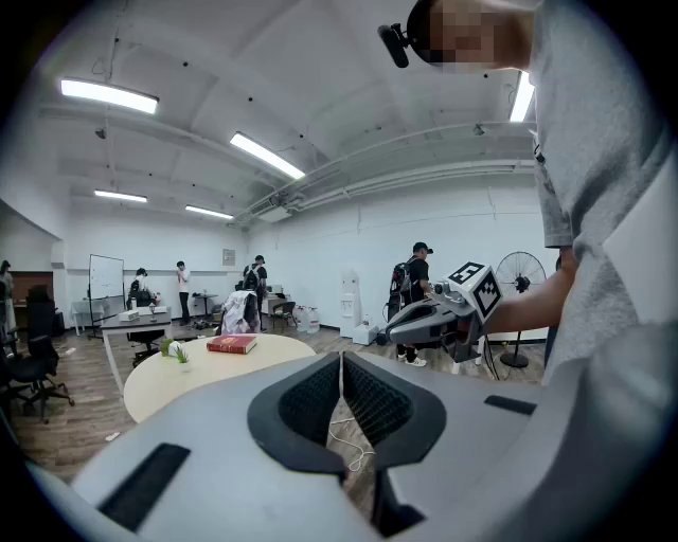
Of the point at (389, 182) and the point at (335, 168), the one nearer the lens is the point at (389, 182).
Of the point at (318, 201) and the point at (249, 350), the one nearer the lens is the point at (249, 350).
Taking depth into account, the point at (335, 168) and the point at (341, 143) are 1.9 feet apart.
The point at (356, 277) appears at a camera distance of 10.3 feet.
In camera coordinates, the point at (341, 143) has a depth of 8.4 feet.
